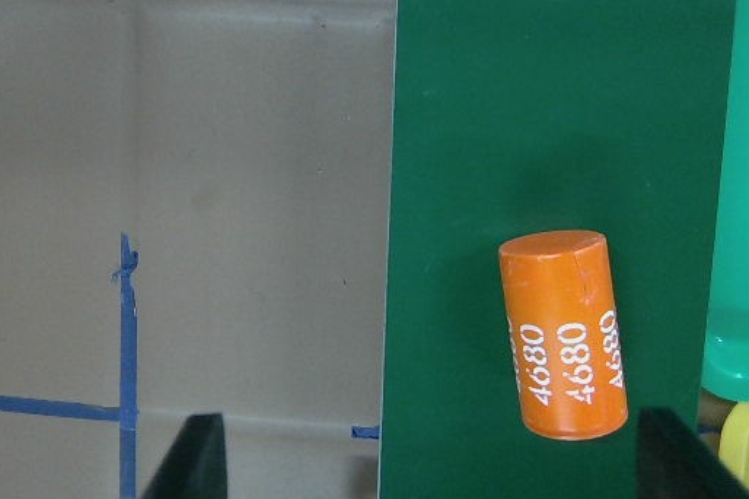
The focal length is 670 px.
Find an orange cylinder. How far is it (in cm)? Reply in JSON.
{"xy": [554, 270], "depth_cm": 26.4}
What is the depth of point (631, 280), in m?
0.309
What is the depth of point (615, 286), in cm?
30.9
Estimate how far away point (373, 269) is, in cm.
39.0
